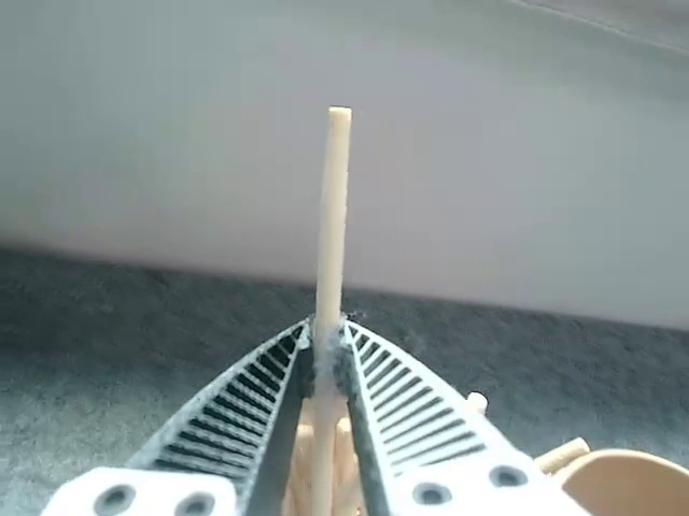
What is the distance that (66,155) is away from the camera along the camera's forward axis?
295 mm

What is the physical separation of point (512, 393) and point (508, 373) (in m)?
0.02

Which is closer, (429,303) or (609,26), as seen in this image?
(609,26)

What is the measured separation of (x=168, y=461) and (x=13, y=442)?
0.26 meters

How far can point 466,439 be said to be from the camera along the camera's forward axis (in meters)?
0.09

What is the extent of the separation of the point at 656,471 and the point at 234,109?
0.816ft

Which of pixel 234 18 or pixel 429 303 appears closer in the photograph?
pixel 234 18

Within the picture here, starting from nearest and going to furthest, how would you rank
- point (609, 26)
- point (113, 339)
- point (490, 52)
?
point (609, 26)
point (490, 52)
point (113, 339)

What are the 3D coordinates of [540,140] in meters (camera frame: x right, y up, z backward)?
(0.117, 0.069, -0.288)

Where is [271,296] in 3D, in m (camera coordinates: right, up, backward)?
(-0.056, -0.030, -0.377)

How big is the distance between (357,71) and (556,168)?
141 millimetres

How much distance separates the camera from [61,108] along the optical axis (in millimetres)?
271

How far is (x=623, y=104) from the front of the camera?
10.55 inches

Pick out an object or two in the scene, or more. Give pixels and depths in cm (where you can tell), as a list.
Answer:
- single wooden chopstick [336,214]
- paper cup [634,485]: 15.4 cm

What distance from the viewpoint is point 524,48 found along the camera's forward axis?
0.799ft

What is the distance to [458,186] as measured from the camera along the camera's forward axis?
1.040ft

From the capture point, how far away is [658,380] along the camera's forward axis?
0.42m

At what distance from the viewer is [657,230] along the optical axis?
1.146 ft
